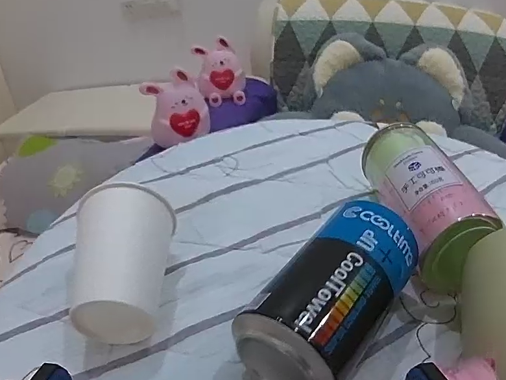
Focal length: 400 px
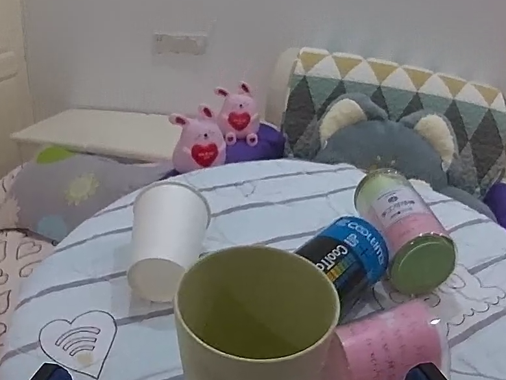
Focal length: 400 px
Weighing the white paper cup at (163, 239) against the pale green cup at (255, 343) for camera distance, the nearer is the pale green cup.
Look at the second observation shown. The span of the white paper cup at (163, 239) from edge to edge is 6.0 cm.
